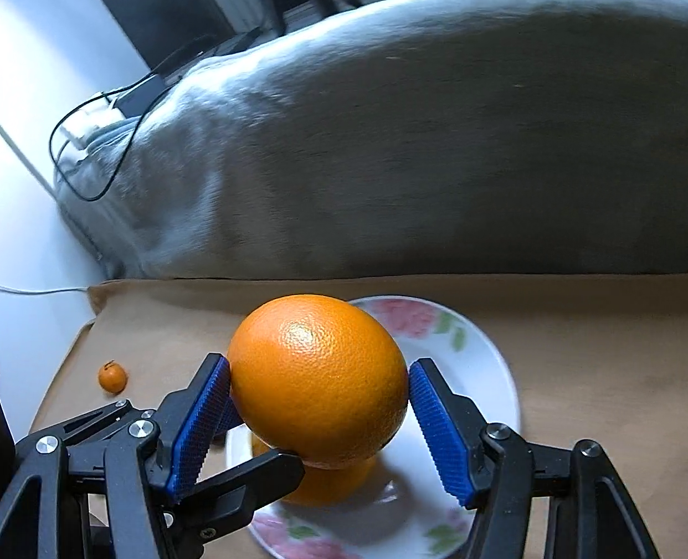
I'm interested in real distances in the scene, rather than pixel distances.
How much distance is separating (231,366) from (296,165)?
12.0cm

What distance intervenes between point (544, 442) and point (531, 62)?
0.19 meters

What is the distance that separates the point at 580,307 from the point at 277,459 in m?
0.20

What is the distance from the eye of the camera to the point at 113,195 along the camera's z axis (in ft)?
0.92

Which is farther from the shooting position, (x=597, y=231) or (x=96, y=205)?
(x=96, y=205)

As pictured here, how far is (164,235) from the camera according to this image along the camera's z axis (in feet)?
0.96

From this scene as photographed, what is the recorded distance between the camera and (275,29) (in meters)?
0.26

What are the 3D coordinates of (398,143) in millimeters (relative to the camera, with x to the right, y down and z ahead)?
(28, -69, 162)

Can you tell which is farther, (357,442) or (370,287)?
(370,287)

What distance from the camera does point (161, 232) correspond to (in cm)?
29.2

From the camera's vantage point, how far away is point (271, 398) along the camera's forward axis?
105mm

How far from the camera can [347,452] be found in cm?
10.4

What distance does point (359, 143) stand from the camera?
0.17 metres

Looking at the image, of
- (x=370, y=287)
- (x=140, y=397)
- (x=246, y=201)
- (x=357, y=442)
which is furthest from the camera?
(x=140, y=397)

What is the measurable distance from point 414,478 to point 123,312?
441 millimetres

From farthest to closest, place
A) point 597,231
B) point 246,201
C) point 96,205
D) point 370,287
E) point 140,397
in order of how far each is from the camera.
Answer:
point 96,205 > point 140,397 > point 370,287 > point 246,201 > point 597,231

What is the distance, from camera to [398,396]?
11.1 cm

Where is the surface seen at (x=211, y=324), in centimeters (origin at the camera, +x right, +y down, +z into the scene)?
(-13.3, 4.6, 32.4)

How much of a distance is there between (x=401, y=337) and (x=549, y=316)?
0.10 metres

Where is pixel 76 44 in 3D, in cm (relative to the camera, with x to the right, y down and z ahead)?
(-45.1, -41.3, 34.6)

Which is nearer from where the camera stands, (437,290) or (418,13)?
(418,13)

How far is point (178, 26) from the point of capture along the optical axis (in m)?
0.61

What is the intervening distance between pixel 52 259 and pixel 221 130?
43.3 cm
